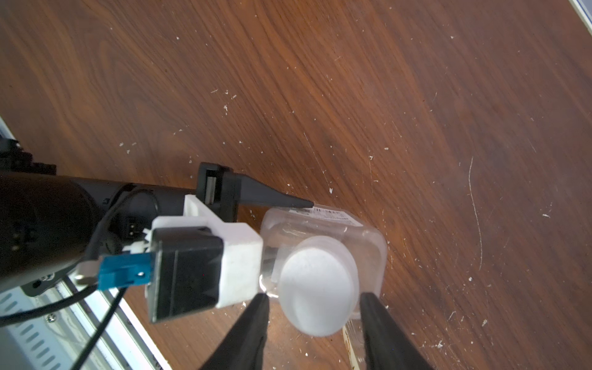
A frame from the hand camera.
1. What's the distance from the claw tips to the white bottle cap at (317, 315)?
10 millimeters.
